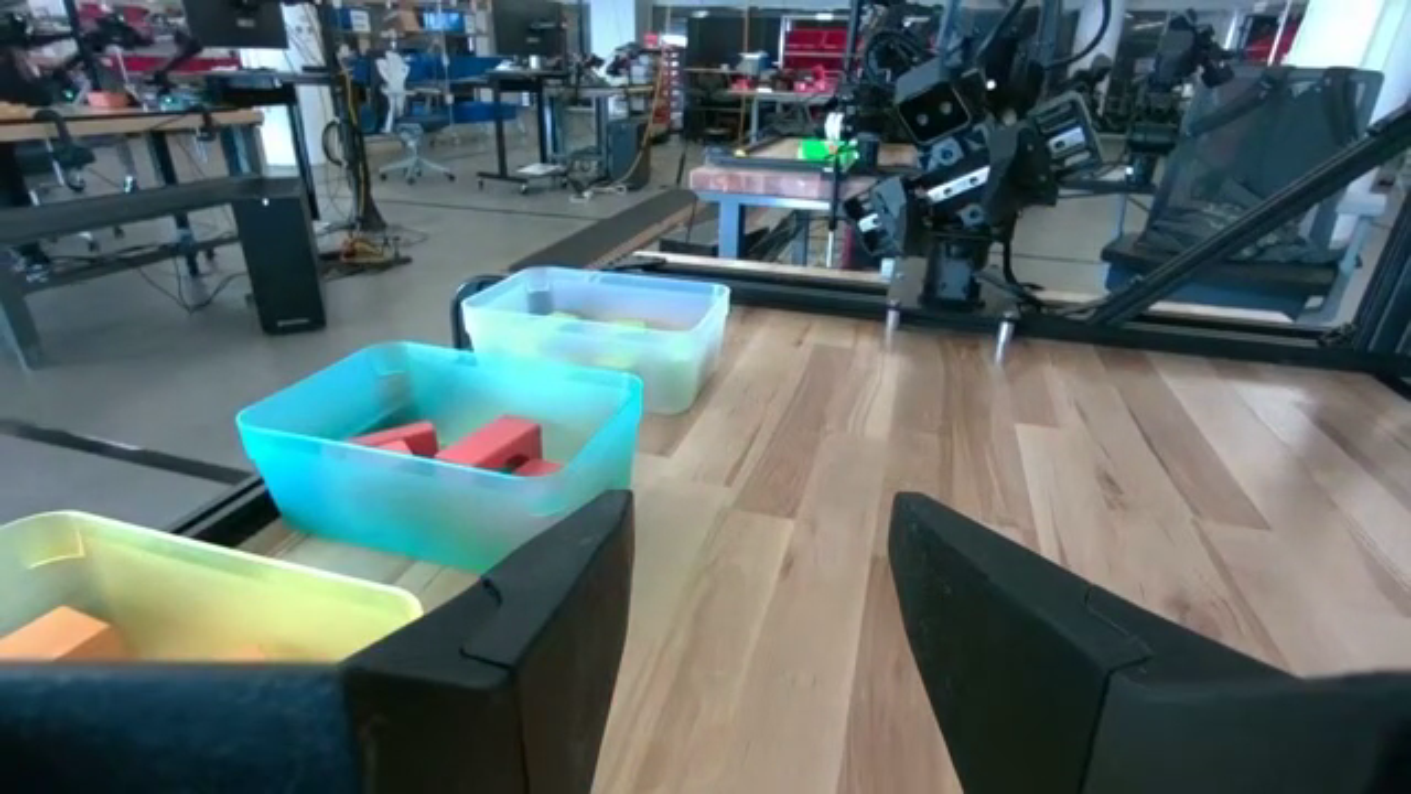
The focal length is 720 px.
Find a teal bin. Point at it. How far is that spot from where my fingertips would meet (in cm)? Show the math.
Where the fingertips would meet: pixel (776, 528), depth ≈ 11.0 cm
Teal bin: pixel (448, 514), depth ≈ 33.7 cm
Forward = object depth − fingertip depth = 33.7 − 11.0 = 22.7 cm
Right of the fingertips ≈ -13.4 cm
Down from the fingertips ≈ 3.3 cm
Distance = √(forward² + right² + down²) = √(22.7² + (-13.4)² + 3.3²) = 26.6 cm
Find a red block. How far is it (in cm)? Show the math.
Pixel: (501, 444)
Edge pixels: (453, 444), (541, 444)
Apparent size = 541 − 453 = 88 px
Actual size ≈ 5.1 cm
Depth = focal length × actual size / apparent size = 720 × 5.1 / 88 = 41.7 cm
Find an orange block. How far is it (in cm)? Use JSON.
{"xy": [71, 638], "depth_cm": 26.6}
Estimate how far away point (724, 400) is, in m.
0.548
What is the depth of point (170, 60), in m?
3.457
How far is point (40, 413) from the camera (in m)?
2.413
